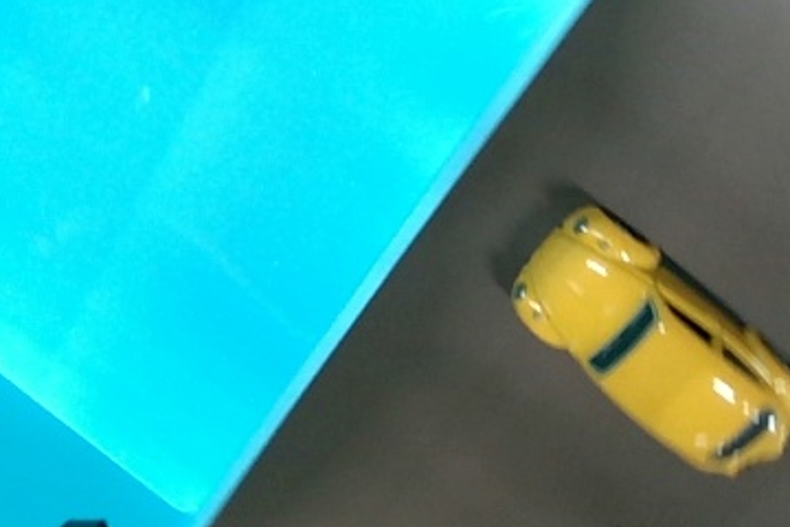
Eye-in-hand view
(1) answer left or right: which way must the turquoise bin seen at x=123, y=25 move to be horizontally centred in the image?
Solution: Right.
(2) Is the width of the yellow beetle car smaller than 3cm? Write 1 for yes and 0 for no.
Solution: 0
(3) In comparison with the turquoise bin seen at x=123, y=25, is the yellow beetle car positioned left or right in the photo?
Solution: Right.
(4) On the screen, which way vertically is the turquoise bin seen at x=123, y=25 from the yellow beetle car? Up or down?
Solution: Up.
